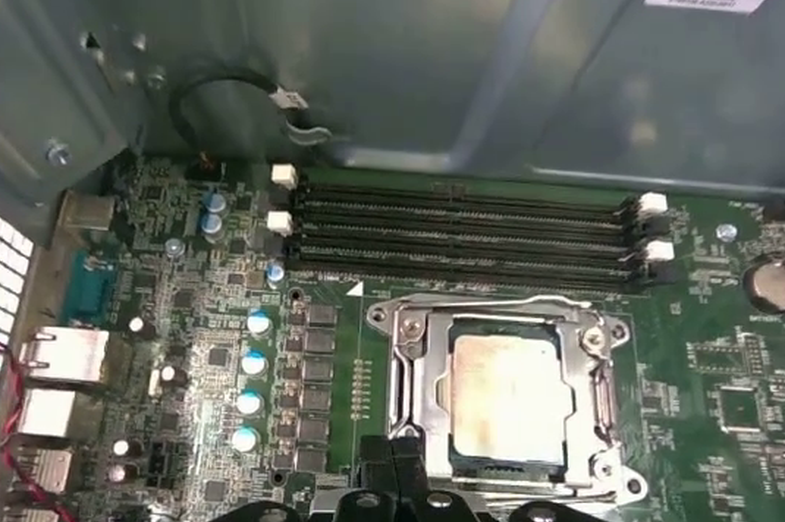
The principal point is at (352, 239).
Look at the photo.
**How is the cpu positioned relative to the camera? Give its x, y, z in m, where the axes are x right, y up, z forward.**
(0.055, -0.055, 0.209)

